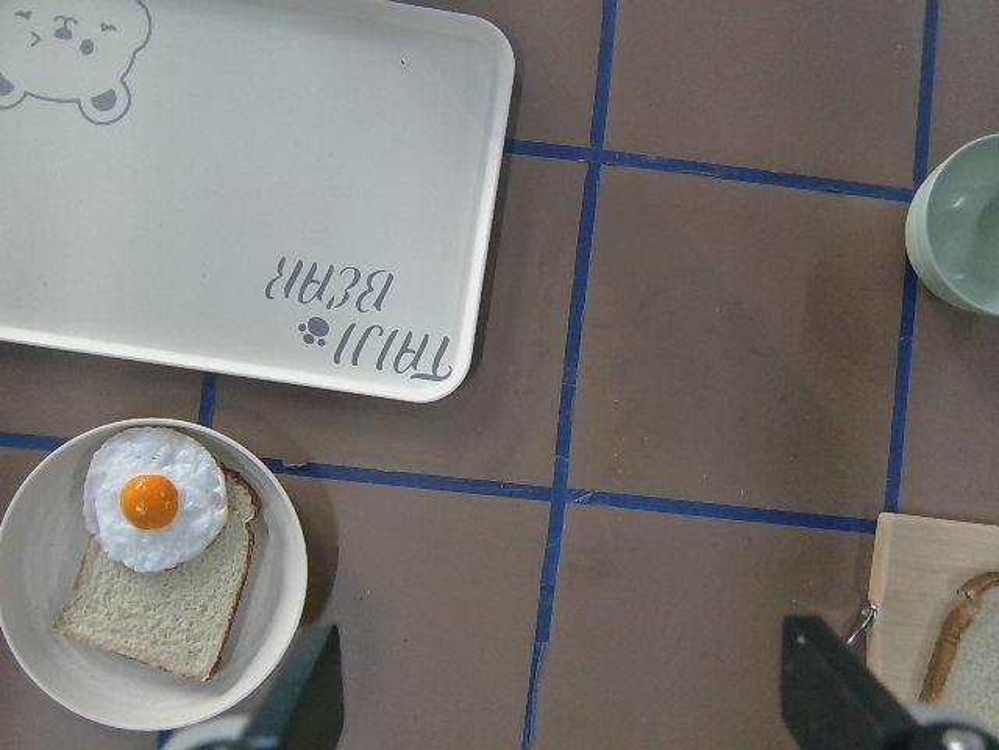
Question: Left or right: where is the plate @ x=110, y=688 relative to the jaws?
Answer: left

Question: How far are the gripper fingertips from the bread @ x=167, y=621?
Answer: roughly 0.398 meters

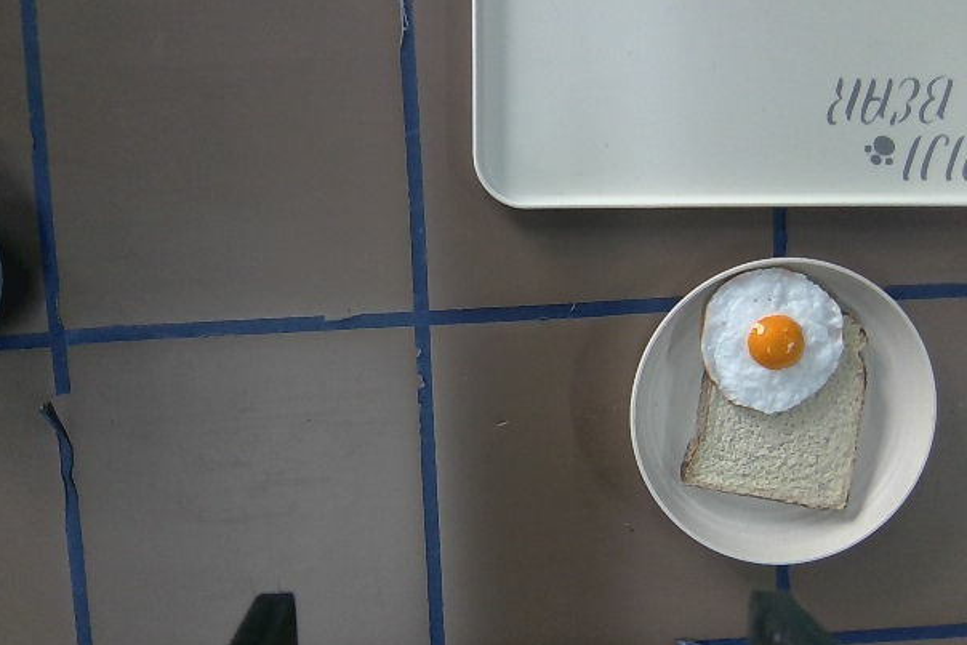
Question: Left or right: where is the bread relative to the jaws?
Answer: right

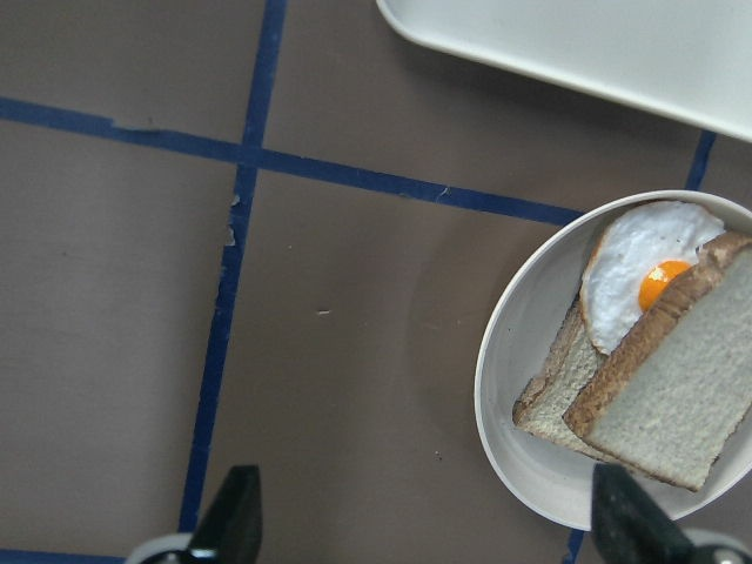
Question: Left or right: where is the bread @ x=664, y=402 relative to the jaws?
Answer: right

